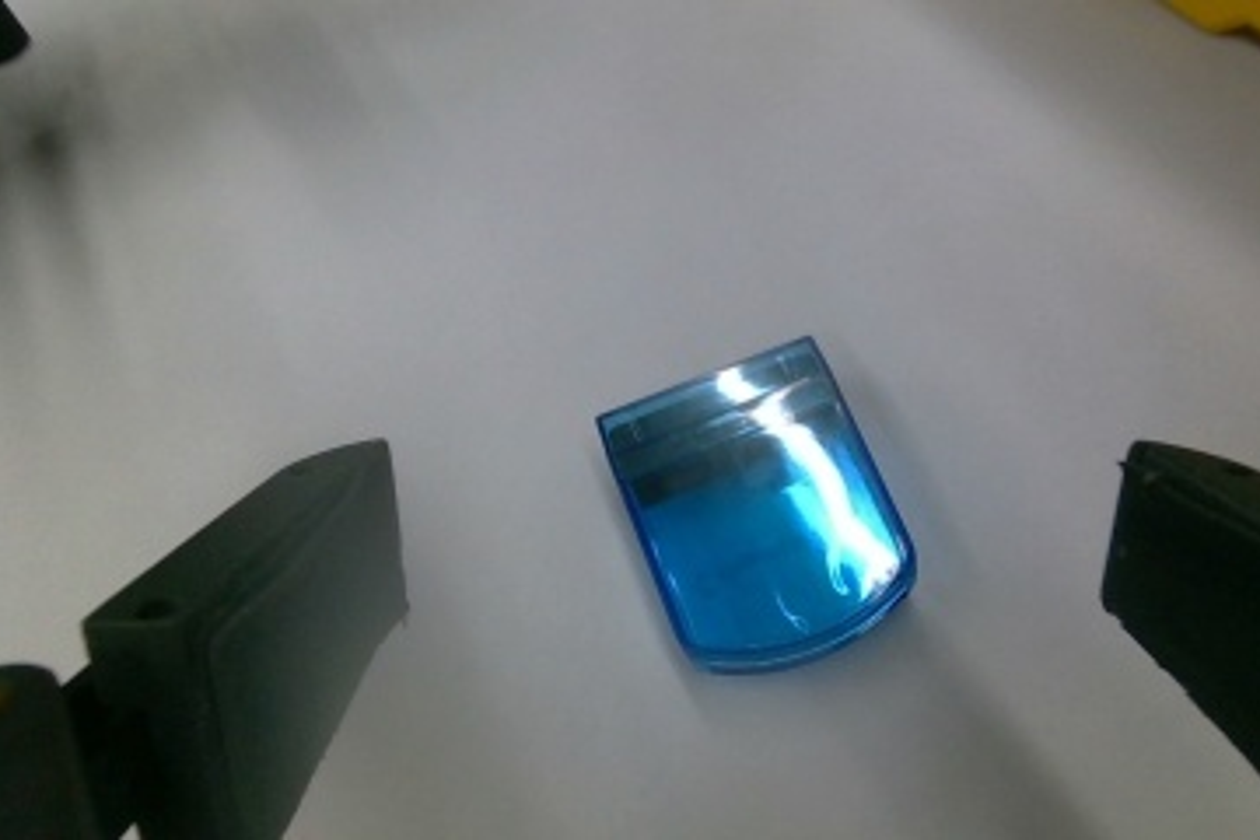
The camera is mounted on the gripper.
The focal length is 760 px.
Would a ruler show the blue box at <754, 526> as wider than 0.02m?
yep

